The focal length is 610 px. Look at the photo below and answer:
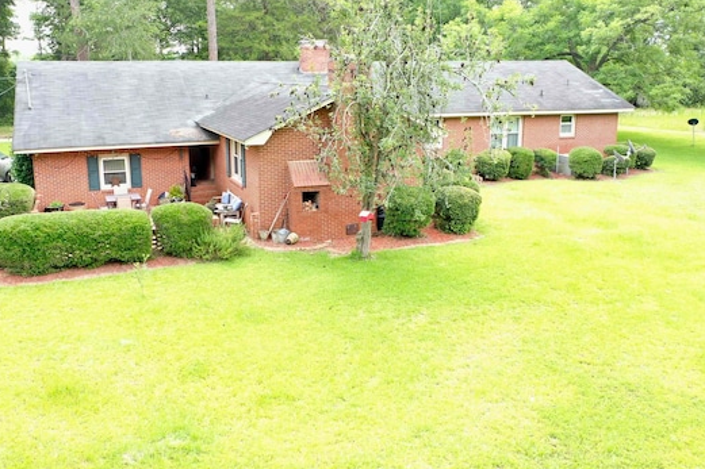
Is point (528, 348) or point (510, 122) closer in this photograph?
point (528, 348)

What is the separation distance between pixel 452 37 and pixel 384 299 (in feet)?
17.4

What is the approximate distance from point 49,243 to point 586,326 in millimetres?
10144

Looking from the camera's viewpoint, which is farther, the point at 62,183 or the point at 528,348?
the point at 62,183

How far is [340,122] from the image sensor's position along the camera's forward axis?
1373 cm

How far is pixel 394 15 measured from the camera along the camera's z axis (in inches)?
443

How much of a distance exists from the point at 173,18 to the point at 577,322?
41016 millimetres

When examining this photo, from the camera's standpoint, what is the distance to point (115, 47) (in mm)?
33006

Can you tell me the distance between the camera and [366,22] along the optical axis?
11289mm

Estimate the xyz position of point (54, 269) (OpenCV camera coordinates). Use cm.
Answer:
(-609, 72, 1231)

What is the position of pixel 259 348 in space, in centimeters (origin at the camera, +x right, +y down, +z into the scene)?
(-138, 168, 899)

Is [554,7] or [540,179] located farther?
[554,7]

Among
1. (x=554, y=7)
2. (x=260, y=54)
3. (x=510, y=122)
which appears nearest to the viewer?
(x=510, y=122)

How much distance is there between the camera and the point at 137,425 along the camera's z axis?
7.02 meters

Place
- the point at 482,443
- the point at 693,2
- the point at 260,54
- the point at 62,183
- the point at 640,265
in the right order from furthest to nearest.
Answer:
the point at 260,54 > the point at 693,2 > the point at 62,183 > the point at 640,265 > the point at 482,443

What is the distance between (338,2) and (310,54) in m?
11.3

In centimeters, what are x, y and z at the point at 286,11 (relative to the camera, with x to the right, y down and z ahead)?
(-436, -1468, 3950)

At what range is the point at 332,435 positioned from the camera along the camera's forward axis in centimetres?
688

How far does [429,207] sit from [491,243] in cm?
171

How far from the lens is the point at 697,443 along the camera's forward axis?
6.82 m

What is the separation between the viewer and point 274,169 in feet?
48.3

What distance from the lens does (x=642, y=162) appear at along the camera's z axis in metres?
25.2

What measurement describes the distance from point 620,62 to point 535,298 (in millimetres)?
25533
